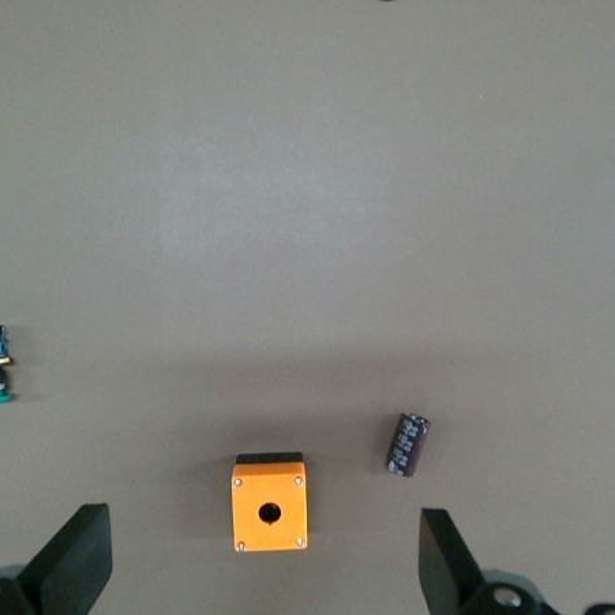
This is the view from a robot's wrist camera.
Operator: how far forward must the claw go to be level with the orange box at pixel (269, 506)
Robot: 35.3 centimetres ahead.
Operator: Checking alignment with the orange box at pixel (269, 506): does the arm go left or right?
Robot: Looks like left.
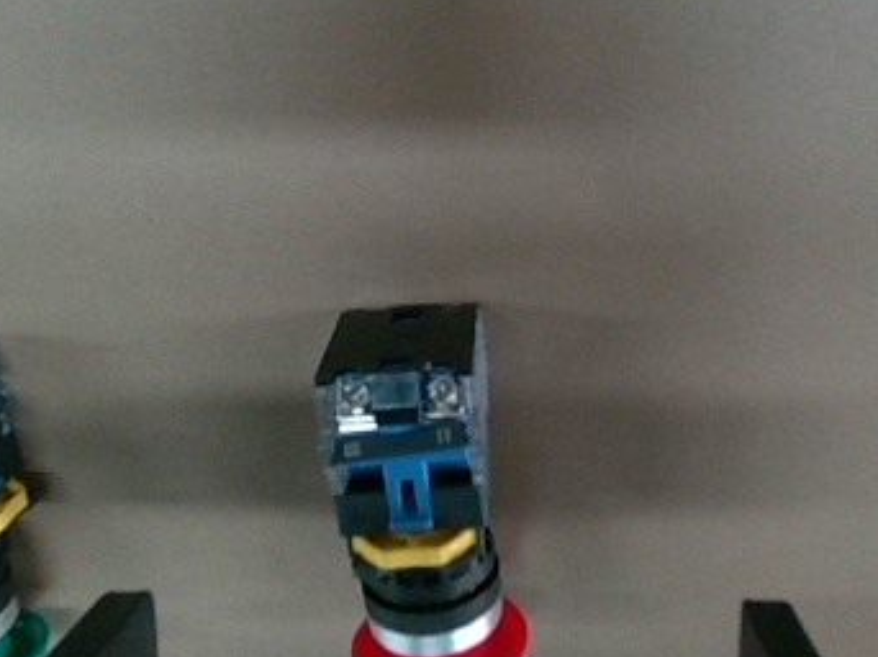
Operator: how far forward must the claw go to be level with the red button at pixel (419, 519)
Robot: 2.7 centimetres ahead.
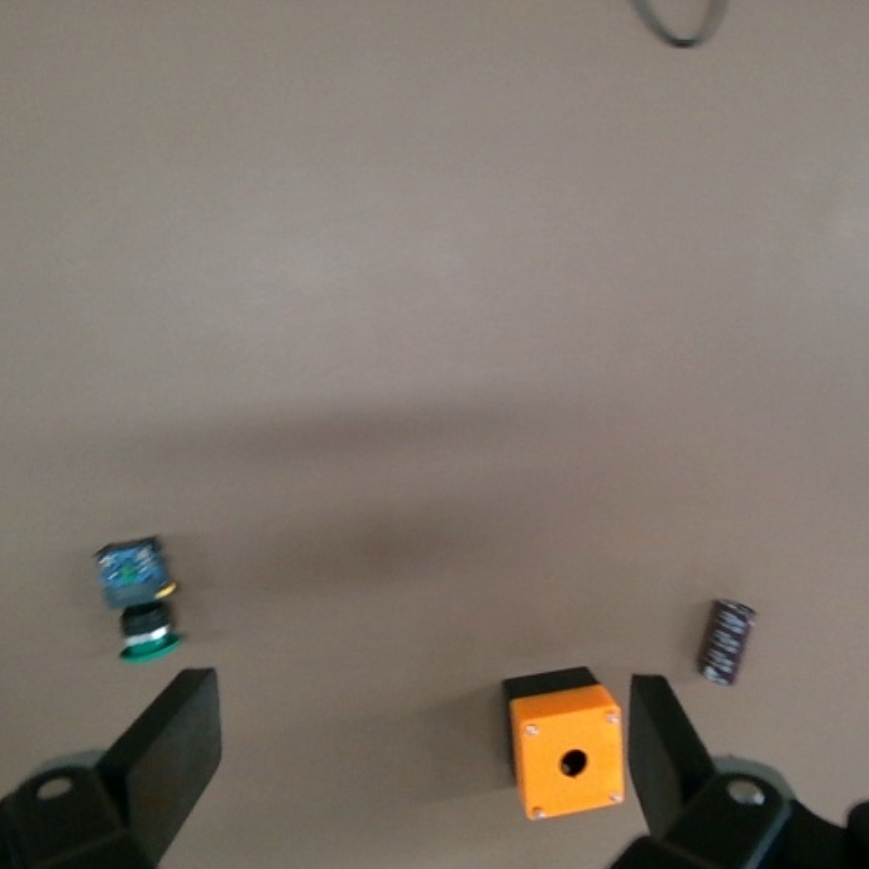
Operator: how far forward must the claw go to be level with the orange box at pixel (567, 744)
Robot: 31.0 centimetres ahead.
